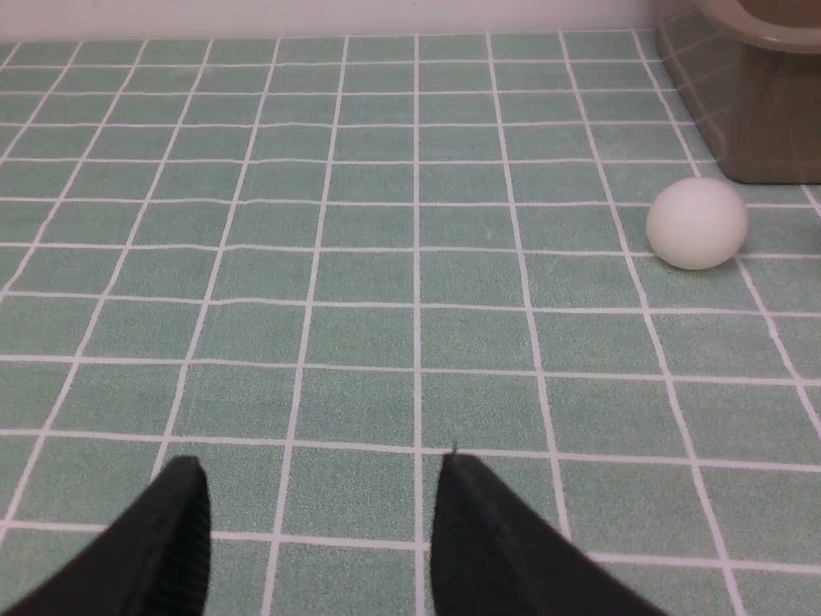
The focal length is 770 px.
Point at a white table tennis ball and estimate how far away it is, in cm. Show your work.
Position in the image: (696, 223)
Edge pixels: (696, 178), (696, 269)
Size in pixels = 269 - 178 = 91 px
Actual size ≈ 4.0 cm
Distance from the camera = focal length · actual size / size in pixels = 770 · 4.0 / 91 = 33.8 cm
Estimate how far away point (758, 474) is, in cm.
26.9
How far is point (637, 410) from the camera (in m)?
0.291
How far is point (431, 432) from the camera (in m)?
0.288
